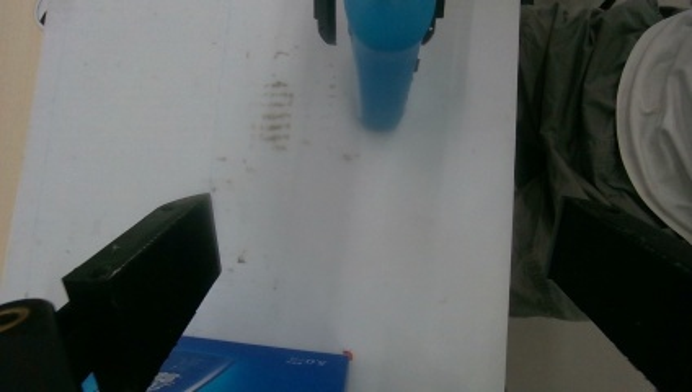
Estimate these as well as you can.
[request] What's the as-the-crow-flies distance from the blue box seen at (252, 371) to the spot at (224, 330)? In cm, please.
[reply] 8.0 centimetres
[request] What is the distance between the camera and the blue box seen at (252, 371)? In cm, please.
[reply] 27.3 centimetres
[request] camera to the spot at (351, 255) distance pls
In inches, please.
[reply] 13.4 inches
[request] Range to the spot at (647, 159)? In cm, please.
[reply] 41.6 centimetres
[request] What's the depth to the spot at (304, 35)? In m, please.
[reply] 0.368 metres
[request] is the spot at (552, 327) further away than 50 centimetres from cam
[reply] Yes
